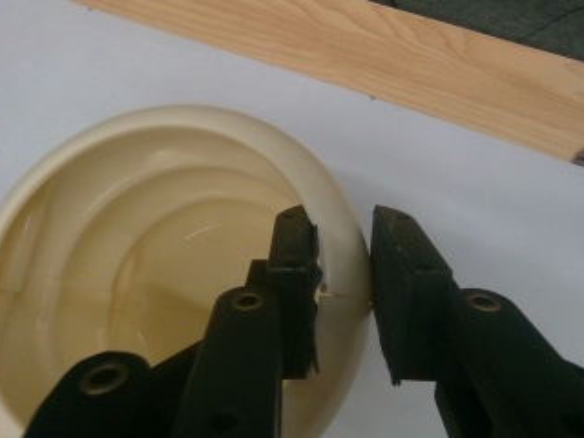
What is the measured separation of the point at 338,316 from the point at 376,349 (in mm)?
114

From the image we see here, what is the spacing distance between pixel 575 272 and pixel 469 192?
0.064m

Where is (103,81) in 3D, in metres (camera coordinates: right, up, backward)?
(-0.115, 0.084, -0.245)

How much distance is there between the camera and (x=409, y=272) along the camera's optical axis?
0.226ft

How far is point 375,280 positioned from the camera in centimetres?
8.7

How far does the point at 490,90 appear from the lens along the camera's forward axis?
0.259 m

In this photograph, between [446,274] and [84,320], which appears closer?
[446,274]

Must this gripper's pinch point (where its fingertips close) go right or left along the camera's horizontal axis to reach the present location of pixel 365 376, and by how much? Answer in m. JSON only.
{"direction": "right", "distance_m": 0.022}

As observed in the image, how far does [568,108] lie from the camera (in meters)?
0.252

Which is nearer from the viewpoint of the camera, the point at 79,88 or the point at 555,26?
the point at 79,88

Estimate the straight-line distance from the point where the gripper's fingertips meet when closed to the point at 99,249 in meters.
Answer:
0.066

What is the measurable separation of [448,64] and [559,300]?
167 millimetres

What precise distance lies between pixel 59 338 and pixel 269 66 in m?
0.196

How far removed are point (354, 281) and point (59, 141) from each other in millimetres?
215

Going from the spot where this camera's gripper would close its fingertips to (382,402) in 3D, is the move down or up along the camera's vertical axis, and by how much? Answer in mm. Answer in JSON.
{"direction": "down", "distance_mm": 76}

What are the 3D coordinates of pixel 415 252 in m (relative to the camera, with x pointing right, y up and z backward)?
(0.023, -0.006, -0.074)

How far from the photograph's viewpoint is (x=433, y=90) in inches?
10.25

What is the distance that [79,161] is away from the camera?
9.4 cm

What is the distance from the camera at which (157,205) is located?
0.116 metres

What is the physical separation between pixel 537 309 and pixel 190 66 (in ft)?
0.773

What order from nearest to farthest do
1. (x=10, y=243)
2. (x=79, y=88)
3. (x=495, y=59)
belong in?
(x=10, y=243), (x=79, y=88), (x=495, y=59)

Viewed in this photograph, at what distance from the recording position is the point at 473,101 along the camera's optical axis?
25.6cm

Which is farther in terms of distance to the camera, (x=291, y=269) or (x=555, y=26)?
(x=555, y=26)

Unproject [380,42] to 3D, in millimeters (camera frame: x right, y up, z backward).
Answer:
(62, 124, -276)

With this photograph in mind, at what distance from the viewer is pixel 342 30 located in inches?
11.06

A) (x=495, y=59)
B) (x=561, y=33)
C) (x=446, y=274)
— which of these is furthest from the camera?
(x=561, y=33)

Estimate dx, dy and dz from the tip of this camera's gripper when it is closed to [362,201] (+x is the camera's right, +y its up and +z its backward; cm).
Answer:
(2.6, 1.6, -9.9)
